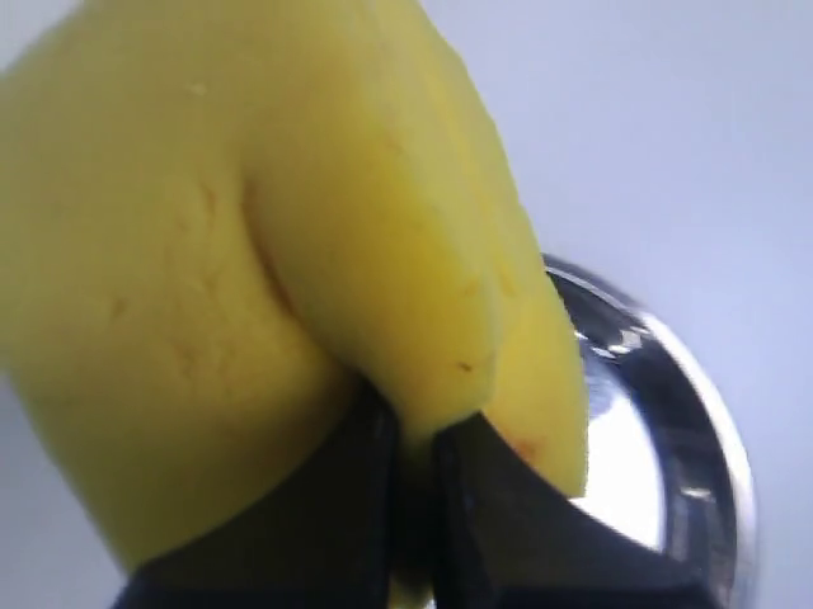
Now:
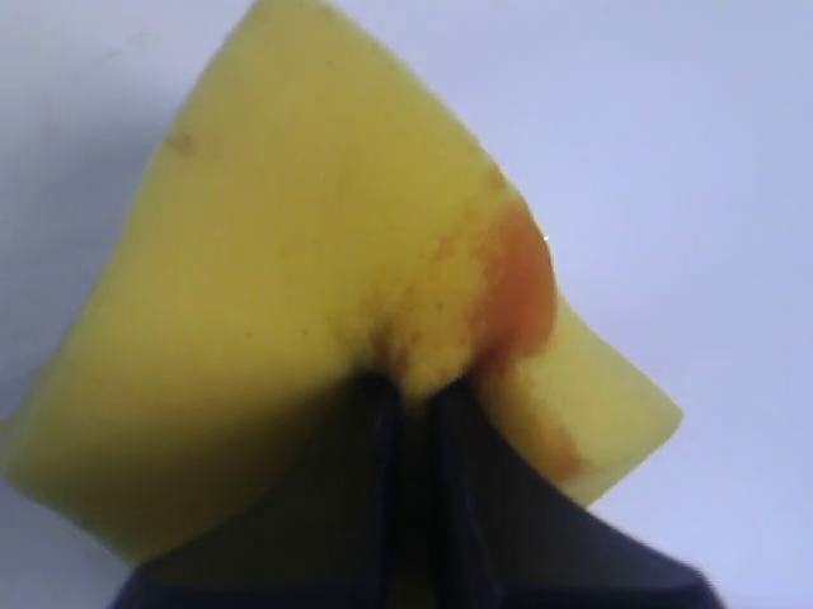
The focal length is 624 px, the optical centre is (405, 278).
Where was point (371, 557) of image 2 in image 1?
on the gripper
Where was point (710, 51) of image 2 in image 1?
out of view
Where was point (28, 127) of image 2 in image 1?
out of view
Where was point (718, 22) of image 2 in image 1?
out of view
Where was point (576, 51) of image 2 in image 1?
out of view
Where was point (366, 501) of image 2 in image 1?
on the gripper
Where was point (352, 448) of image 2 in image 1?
on the gripper
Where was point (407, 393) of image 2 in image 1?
on the gripper
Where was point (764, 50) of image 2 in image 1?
out of view
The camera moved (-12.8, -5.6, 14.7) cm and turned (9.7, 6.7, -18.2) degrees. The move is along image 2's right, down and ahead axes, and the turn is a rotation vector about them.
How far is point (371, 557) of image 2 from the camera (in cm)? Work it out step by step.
Same point in image 1: it moves with the camera, so can't triangulate
Depth: about 5.9 cm
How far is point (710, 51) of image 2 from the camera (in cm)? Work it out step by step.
Same point in image 1: out of view, so can't triangulate
Depth: about 25.1 cm
